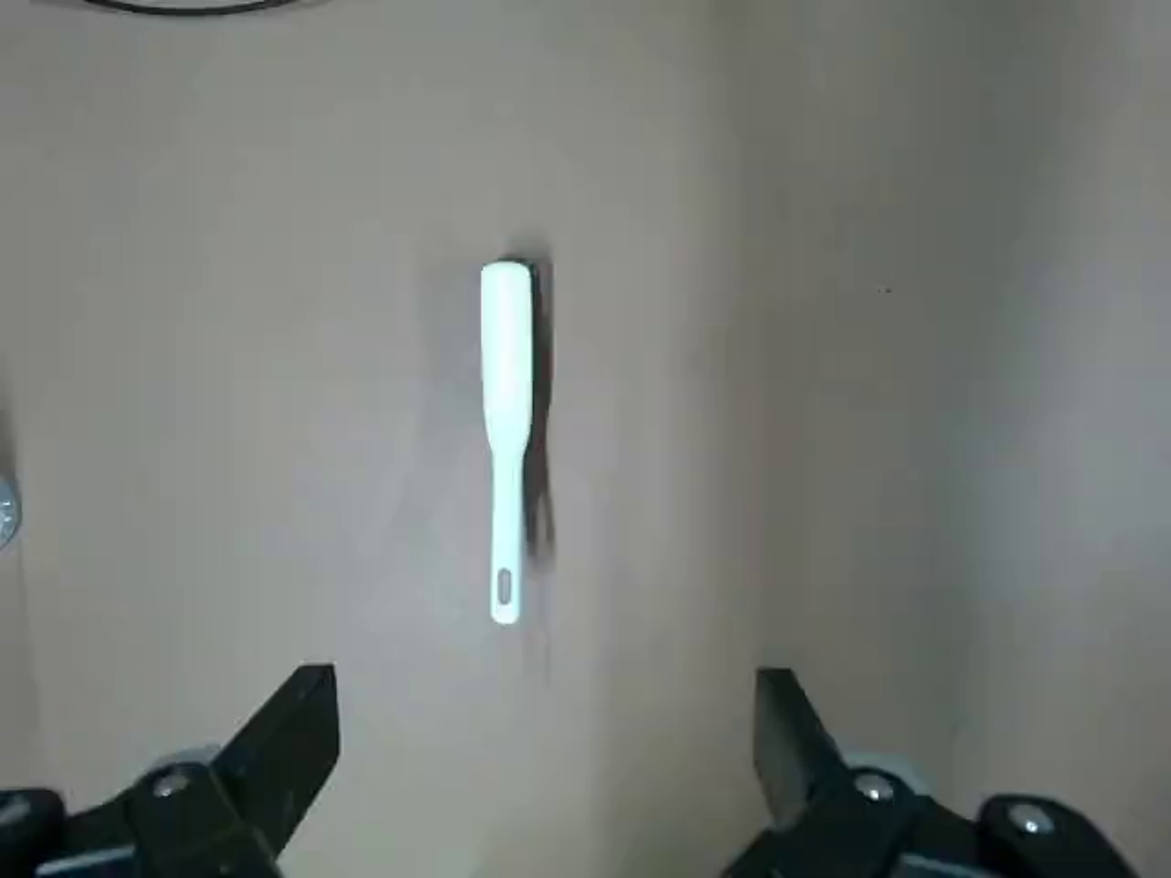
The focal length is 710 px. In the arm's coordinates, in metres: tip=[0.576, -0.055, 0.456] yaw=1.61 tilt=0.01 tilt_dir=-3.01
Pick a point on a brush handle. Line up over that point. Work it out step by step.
Brush handle: pixel (505, 465)
Where the gripper would land: (588, 448)
Gap right in the picture ~ -0.064 m
Gap up in the picture ~ -0.007 m
Picture right, in the arm's axes = (cos(yaw), sin(yaw)) = (cos(1.61), sin(1.61)) = (-0.039, 0.999)
Picture up, in the arm's axes = (-sin(yaw), cos(yaw)) = (-0.999, -0.039)
Move = gap right * picture right + gap up * picture up = -0.064 * (-0.039, 0.999) + (-0.007) * (-0.999, -0.039) = (0.009, -0.064) m
Target = tip + move = (0.576, -0.055) + (0.009, -0.064) = (0.585, -0.119) m
Length of the move = sqrt(0.009**2 + (-0.064)**2) = 0.065 m
Lined up to begin with (within 0.02 m)? 0.065 >= 0.02, so no
